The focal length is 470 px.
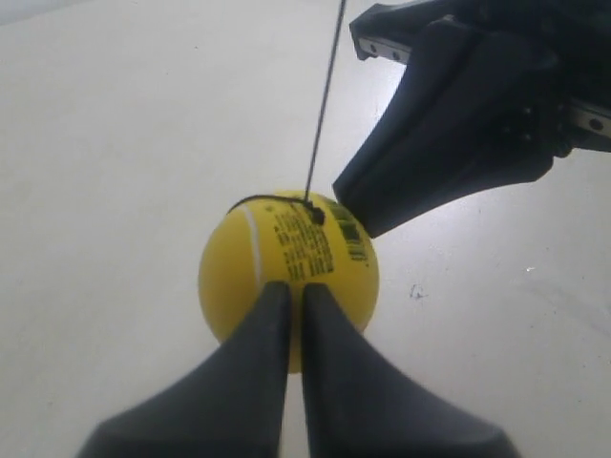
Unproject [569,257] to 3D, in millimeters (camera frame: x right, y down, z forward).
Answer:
(182, 34, 326)

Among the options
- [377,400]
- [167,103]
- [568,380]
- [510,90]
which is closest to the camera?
[377,400]

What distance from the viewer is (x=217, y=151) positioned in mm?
372

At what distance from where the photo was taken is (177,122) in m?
0.398

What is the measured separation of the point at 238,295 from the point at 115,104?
1.111 ft

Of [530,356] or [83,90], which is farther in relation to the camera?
[83,90]

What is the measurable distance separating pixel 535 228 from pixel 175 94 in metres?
0.324

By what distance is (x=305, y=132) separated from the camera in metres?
0.412

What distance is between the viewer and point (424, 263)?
30.2 cm

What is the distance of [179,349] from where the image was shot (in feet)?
0.758

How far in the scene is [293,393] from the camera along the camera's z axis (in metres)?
0.227

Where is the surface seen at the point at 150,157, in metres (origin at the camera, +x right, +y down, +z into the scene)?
(-0.115, -0.037, 0.353)

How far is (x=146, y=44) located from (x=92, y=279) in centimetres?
34.4

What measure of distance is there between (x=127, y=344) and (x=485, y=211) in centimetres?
26.2

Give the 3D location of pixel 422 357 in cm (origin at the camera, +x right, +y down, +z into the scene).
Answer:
(6.2, 7.8, 24.6)

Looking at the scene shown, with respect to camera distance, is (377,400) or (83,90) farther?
(83,90)

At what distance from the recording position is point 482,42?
0.428 ft

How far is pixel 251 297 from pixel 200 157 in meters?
0.257

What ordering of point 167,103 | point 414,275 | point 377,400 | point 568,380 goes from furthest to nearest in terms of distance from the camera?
1. point 167,103
2. point 414,275
3. point 568,380
4. point 377,400

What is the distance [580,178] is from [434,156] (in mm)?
338

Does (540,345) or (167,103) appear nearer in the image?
(540,345)

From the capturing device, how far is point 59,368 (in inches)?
8.50

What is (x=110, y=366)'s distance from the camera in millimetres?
220
